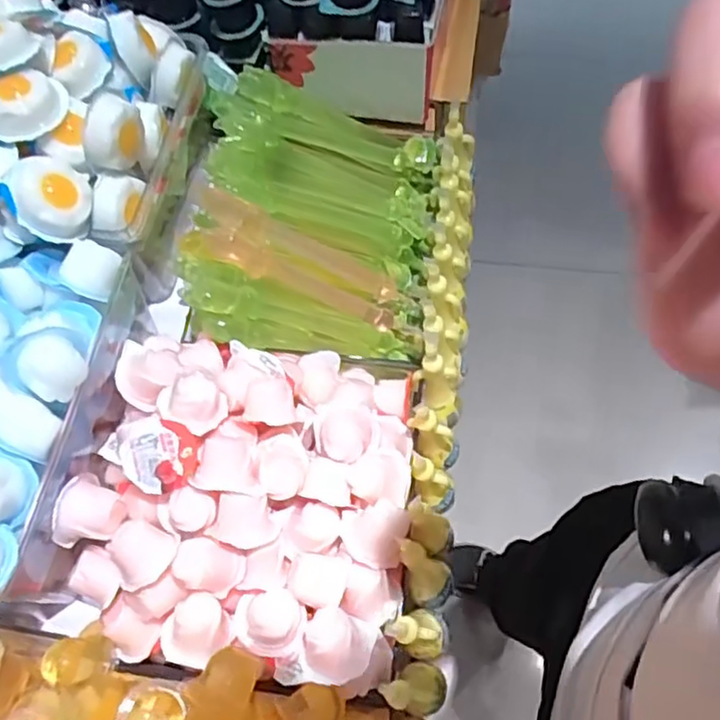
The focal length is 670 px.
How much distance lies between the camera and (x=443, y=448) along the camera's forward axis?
2.159ft

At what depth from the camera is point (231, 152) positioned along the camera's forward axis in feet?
2.30

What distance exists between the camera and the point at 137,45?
63.4cm

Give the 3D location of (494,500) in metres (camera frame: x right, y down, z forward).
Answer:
(0.317, 0.332, 1.552)

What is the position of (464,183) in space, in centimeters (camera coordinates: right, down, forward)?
(12.0, -20.1, 76.5)

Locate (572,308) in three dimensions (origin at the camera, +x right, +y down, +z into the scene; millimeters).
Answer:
(564, -137, 1752)

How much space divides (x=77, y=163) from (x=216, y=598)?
0.38 metres

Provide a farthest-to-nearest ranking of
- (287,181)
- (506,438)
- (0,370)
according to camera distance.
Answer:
(506,438), (287,181), (0,370)

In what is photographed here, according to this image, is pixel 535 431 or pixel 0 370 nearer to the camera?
pixel 0 370

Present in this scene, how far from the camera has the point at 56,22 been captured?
0.63 meters

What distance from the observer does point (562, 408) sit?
5.257 ft

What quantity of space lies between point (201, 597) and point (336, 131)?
0.52 meters

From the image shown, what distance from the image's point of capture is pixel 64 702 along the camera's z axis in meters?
0.50

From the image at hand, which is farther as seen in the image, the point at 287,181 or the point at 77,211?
the point at 287,181

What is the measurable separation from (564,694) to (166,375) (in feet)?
1.39

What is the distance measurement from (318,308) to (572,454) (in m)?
1.08

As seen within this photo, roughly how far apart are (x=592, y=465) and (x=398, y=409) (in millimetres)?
1061

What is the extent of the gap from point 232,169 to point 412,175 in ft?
0.72

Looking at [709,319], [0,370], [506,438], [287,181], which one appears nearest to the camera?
[709,319]

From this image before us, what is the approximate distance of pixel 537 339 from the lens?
1.68m

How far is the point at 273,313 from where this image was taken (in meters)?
0.66

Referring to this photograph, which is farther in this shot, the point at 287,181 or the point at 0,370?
the point at 287,181

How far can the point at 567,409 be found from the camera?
5.253ft
